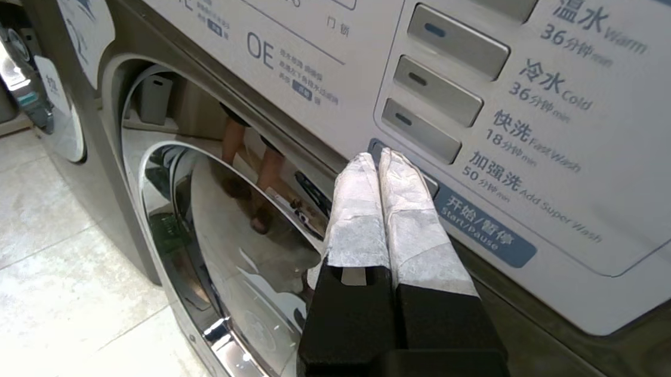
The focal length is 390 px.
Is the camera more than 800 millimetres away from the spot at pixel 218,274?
No
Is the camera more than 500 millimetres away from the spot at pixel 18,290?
Yes
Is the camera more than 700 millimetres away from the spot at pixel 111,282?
Yes
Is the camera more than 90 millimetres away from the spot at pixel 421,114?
Yes
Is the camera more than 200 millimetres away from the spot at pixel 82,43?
Yes
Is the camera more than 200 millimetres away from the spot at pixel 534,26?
No
